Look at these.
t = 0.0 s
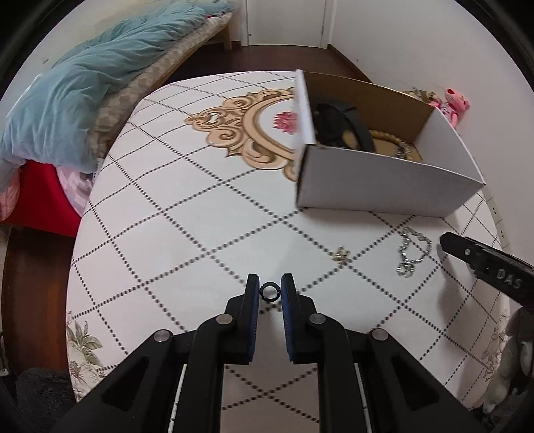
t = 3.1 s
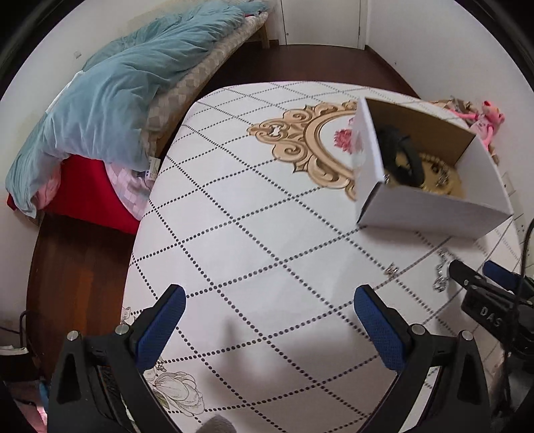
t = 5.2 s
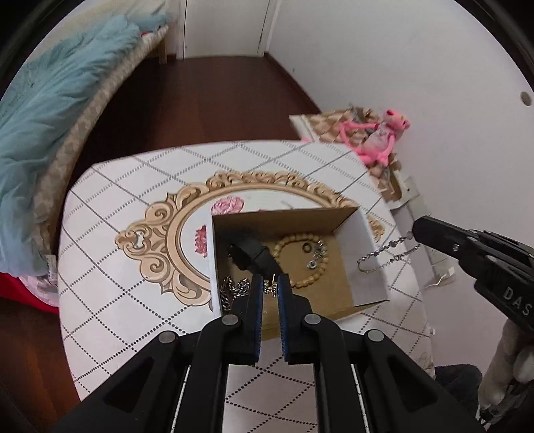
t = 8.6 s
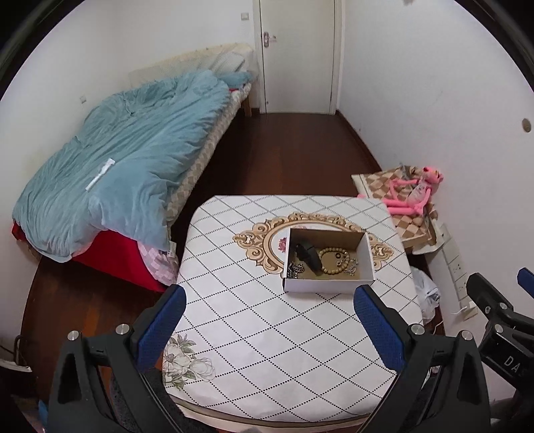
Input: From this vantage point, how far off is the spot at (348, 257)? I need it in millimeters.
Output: 454
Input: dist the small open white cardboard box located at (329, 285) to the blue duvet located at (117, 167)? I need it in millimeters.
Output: 647
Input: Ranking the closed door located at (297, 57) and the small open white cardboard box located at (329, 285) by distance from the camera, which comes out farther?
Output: closed door
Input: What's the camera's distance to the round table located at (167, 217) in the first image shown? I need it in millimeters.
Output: 167
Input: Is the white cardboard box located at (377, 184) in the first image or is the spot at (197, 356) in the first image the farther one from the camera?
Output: white cardboard box located at (377, 184) in the first image
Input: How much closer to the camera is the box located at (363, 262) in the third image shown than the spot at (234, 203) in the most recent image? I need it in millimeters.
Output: 366
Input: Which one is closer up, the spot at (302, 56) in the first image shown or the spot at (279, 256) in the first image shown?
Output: spot at (279, 256) in the first image shown
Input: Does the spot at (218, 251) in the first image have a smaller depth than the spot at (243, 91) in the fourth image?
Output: Yes.
